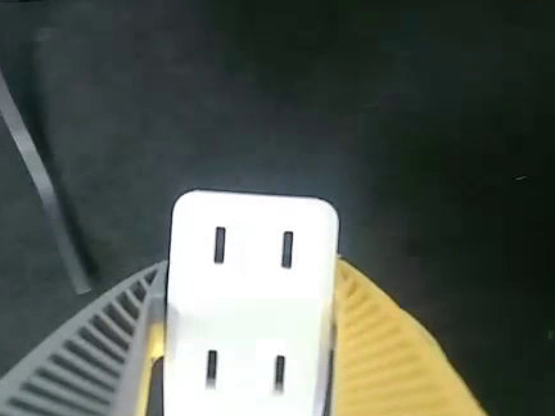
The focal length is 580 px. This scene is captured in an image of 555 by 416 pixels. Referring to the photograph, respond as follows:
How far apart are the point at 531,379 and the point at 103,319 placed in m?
0.164

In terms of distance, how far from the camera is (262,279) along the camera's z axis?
116 millimetres

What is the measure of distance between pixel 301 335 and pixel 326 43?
0.088 metres

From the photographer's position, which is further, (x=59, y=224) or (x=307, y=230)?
(x=59, y=224)

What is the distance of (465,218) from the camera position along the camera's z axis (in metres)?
0.189

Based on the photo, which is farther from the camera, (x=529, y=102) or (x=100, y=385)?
(x=529, y=102)

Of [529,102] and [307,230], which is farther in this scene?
[529,102]

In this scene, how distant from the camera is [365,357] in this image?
10.2 cm

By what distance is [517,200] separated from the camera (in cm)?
18.7

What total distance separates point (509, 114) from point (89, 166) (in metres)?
0.127

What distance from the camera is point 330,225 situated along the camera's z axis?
116mm

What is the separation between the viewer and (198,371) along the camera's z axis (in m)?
0.118

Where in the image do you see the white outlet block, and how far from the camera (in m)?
[253,324], 0.117 m

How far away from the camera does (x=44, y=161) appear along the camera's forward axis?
0.580 ft

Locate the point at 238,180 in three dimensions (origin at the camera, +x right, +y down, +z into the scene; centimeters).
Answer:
(-1.2, -0.9, 18.1)

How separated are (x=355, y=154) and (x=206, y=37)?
5.7cm

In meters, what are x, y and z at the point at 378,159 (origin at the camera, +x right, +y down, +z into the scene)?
(0.030, -0.015, 0.181)

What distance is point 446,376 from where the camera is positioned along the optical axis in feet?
0.310
